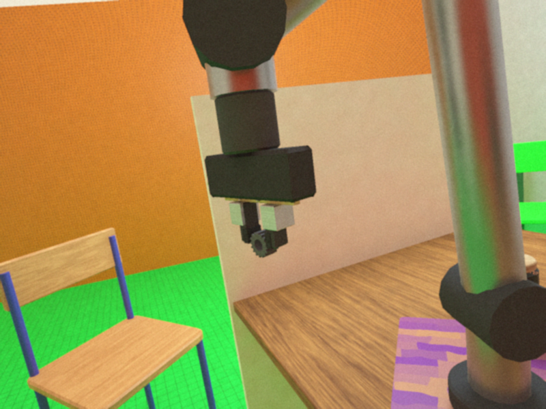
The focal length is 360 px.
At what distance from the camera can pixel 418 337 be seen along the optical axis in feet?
2.332

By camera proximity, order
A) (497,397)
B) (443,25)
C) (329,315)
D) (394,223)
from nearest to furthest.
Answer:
(443,25) → (497,397) → (329,315) → (394,223)

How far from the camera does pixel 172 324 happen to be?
138.4 centimetres

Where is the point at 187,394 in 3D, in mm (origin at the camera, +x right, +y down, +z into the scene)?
(-401, 889, 1668)

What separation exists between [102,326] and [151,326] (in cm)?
136.3

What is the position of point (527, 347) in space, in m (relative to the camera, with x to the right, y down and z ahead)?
(0.318, 0.179, 0.445)

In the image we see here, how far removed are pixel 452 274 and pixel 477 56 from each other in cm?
30.1

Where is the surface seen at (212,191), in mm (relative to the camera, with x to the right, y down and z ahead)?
(-80, -17, 471)

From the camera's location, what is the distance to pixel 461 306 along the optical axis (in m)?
0.491

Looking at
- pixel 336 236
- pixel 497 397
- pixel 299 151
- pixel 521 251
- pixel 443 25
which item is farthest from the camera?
pixel 336 236

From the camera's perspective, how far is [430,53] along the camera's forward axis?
1.436 ft

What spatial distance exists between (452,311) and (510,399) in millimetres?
127

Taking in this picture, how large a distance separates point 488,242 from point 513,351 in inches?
5.53

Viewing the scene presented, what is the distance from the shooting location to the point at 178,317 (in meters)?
2.450

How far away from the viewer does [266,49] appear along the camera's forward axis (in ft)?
1.157

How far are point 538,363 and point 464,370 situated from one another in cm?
15.0

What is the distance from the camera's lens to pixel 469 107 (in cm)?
41.0

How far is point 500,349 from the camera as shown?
0.442 meters

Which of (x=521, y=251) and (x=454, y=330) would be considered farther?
(x=454, y=330)

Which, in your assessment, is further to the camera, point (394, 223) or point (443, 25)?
point (394, 223)

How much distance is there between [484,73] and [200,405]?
1669mm

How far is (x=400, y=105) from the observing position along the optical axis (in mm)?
1147
